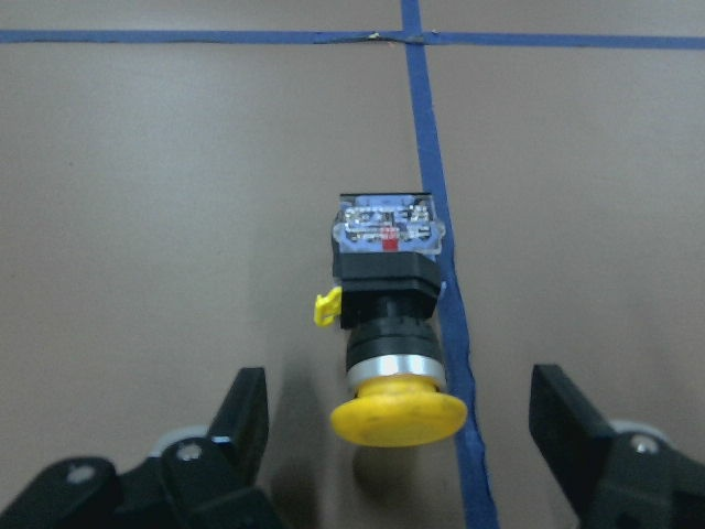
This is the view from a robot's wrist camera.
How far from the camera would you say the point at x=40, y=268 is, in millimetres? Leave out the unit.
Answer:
186
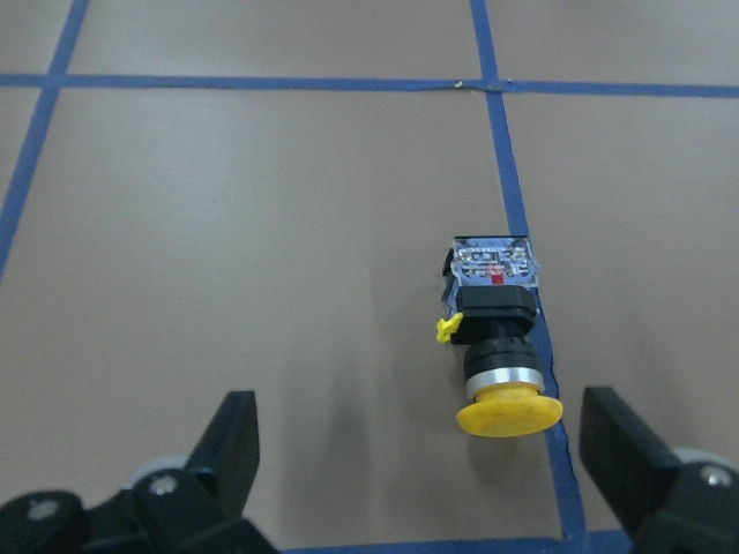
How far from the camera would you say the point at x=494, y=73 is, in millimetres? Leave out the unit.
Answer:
317
